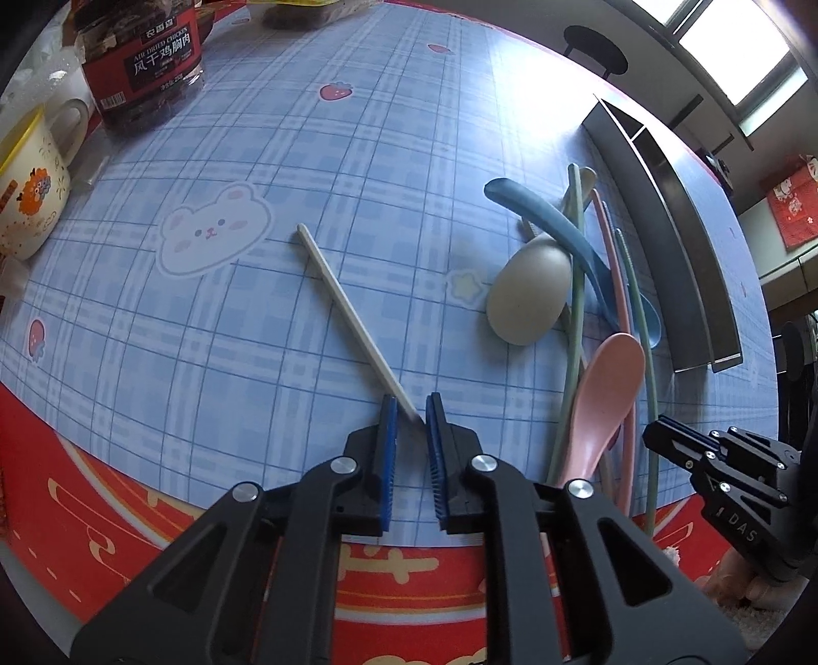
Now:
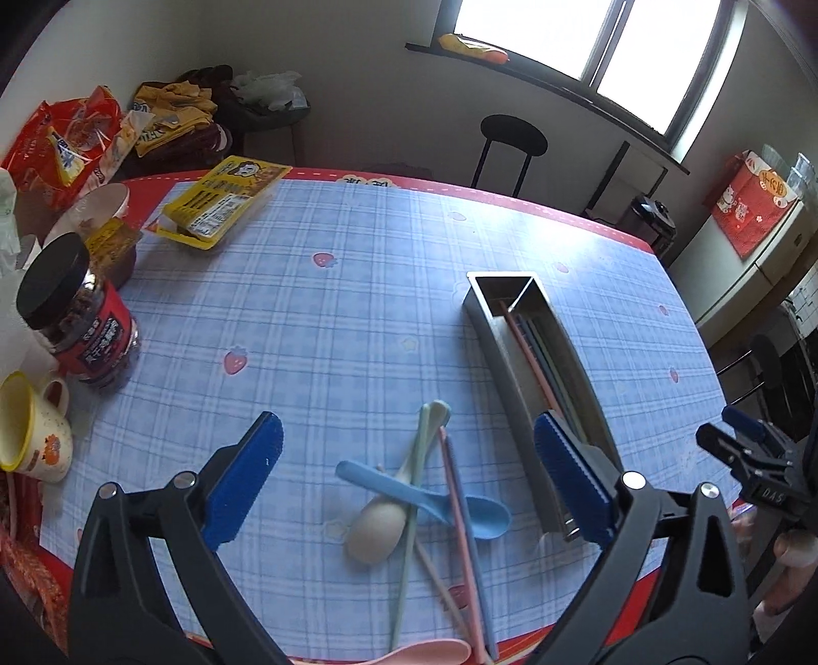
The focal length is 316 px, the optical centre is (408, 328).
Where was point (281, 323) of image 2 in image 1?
[396, 74]
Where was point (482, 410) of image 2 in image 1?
[615, 211]
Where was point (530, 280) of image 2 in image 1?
[644, 127]
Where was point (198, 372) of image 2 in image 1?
[281, 98]
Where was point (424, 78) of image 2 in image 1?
out of view
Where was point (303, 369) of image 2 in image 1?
[426, 109]
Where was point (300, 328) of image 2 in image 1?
[420, 81]
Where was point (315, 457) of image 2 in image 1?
[441, 187]
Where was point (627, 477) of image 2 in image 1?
on the gripper
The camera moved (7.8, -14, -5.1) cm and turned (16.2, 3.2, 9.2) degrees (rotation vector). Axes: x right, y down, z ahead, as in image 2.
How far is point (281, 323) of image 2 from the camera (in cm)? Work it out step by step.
Match in image 1: (396, 74)
Lens distortion: too large to triangulate
Depth: about 30.5 cm
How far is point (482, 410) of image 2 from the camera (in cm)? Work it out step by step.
Match in image 1: (615, 211)
Lens distortion: too large to triangulate
Depth: about 29.5 cm
